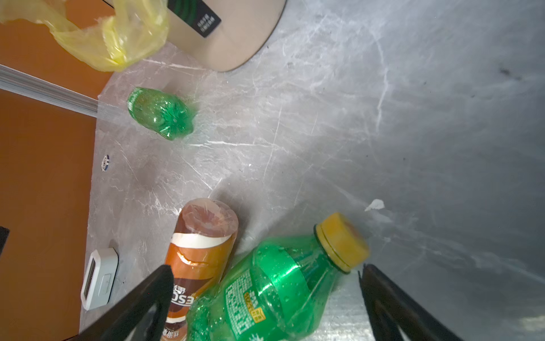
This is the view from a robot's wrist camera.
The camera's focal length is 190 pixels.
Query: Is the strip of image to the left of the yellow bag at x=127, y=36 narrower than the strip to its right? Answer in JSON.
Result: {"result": "yes"}
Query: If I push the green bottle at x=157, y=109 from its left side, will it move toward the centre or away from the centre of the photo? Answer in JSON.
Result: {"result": "toward the centre"}
